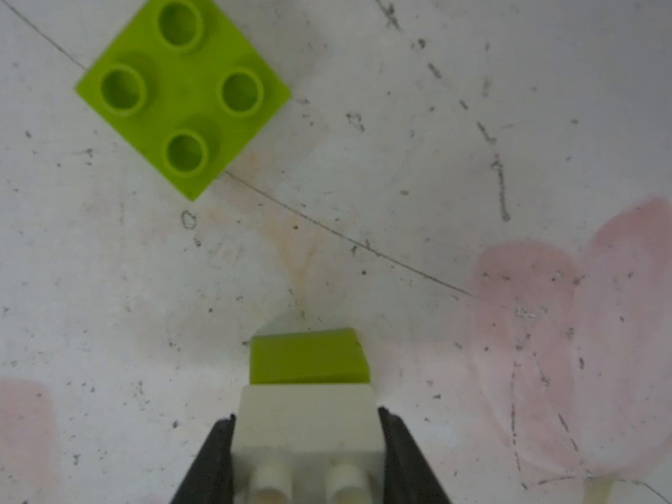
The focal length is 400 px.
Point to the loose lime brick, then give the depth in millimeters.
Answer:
(183,82), 77 millimeters

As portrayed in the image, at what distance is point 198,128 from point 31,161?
4.9 centimetres

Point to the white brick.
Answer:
[307, 466]

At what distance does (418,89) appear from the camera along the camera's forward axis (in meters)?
0.105

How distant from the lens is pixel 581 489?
6.52 inches

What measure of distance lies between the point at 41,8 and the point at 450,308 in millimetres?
132

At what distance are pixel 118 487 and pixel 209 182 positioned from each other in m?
0.104

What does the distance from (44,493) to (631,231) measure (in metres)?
0.199

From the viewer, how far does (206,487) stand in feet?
0.241

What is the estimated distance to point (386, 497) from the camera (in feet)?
0.286

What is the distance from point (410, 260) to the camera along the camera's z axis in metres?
0.121

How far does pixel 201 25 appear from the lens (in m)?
0.071

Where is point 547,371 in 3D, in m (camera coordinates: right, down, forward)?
(0.070, 0.036, 0.144)

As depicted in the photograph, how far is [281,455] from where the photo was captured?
8.2 centimetres

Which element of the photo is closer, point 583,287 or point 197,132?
point 197,132

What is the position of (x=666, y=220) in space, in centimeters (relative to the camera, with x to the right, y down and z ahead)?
(10.2, -1.0, 13.3)

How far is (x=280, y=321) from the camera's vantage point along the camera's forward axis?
0.120 m

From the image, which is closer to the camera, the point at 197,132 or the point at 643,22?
the point at 197,132
